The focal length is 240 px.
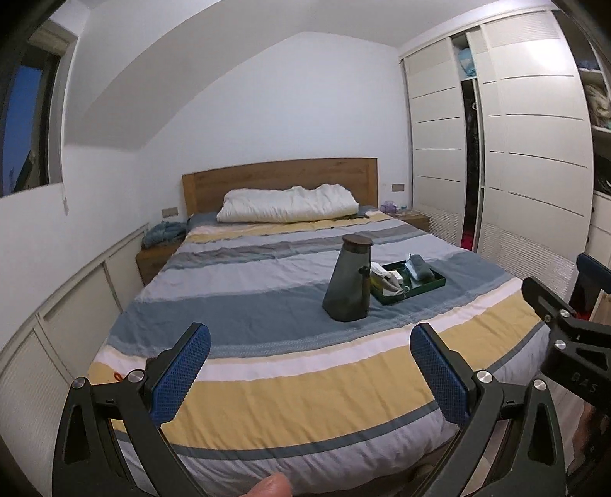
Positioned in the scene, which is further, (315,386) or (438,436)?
(315,386)

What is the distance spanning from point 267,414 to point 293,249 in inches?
35.15

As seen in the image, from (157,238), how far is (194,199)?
0.461m

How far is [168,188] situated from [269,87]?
1.206m

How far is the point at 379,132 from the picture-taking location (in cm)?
199.8

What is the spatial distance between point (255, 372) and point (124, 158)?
1.808m

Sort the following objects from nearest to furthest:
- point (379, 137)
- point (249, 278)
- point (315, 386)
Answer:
point (315, 386) < point (249, 278) < point (379, 137)

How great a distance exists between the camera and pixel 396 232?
141.9 cm

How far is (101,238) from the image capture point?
3.600ft

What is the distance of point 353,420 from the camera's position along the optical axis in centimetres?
35.6

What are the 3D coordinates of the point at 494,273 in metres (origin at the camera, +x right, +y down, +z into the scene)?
(0.839, 0.103, 0.824)

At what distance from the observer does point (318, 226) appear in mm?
1577

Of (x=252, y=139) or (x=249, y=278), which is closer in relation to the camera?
(x=249, y=278)

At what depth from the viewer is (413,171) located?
7.078ft

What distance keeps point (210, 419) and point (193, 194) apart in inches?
73.26

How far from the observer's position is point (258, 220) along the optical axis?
166.6cm

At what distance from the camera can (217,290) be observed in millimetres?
836

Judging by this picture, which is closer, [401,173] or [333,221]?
[333,221]

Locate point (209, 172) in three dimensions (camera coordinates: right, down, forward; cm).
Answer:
(-79.2, -63.4, 181.8)

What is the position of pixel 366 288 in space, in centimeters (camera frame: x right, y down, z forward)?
(16.8, 10.9, 63.8)

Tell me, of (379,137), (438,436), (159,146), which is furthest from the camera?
(379,137)

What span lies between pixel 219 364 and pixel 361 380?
330 millimetres

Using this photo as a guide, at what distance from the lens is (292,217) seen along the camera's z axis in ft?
5.504
